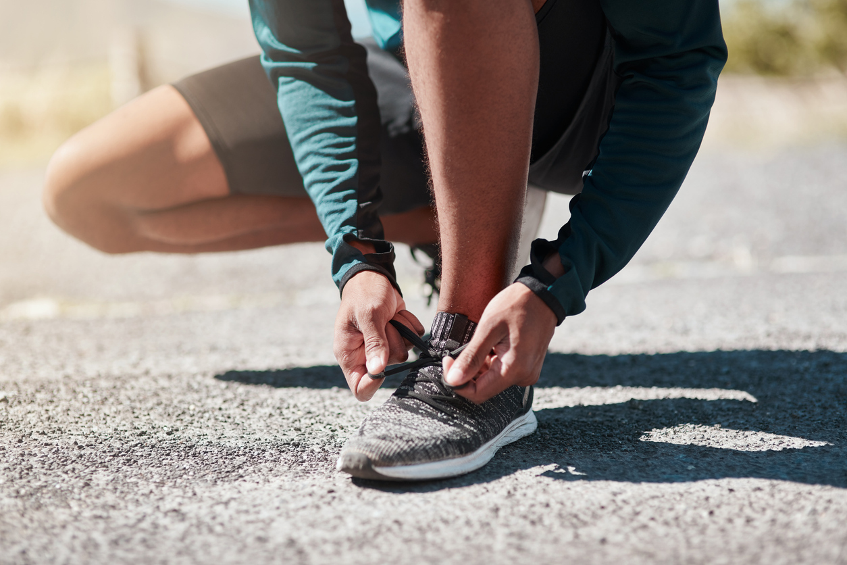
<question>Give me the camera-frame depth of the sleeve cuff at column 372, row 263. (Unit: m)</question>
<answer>1.083 m.</answer>
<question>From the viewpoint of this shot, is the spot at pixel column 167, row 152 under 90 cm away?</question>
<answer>No.</answer>
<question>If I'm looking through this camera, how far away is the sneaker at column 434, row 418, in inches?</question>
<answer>39.6 in.</answer>
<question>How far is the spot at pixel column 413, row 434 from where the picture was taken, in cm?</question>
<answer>98.2 cm.</answer>
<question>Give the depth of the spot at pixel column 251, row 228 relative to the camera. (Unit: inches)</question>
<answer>59.1 in.</answer>
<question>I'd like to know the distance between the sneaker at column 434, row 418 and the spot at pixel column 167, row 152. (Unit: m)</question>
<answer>0.625 m.</answer>
